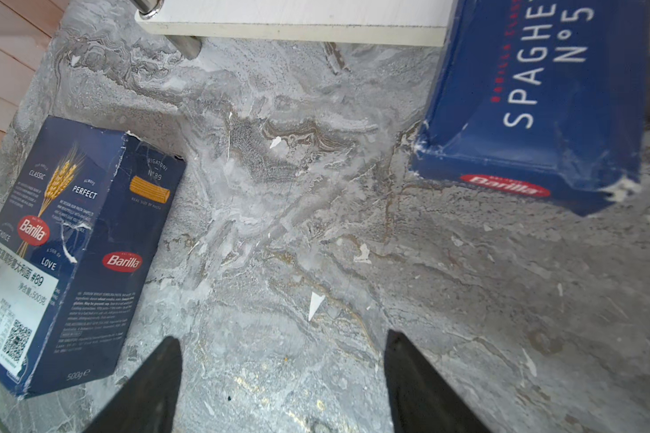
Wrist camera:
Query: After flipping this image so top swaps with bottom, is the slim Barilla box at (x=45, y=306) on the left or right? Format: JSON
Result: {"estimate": "left"}
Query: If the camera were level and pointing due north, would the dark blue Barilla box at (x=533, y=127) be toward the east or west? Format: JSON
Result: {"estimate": "east"}
